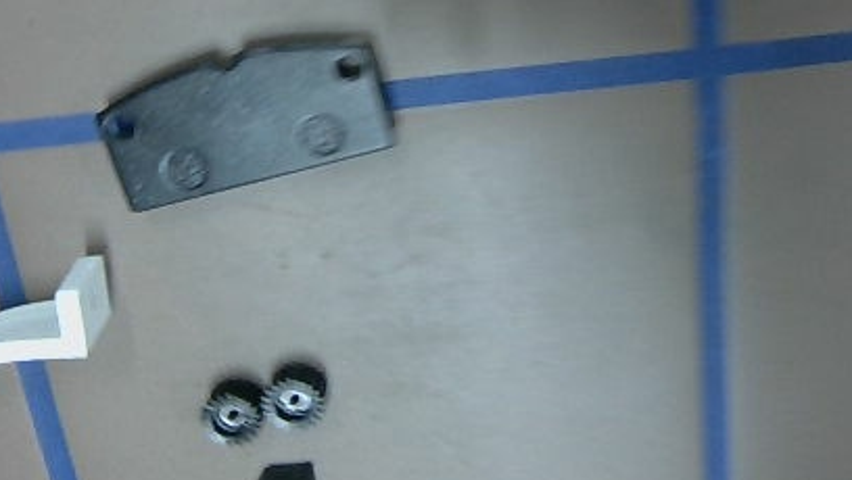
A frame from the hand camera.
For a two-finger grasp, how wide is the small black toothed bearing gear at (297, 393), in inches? 0.9 inches
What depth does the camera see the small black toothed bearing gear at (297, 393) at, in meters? 0.347 meters
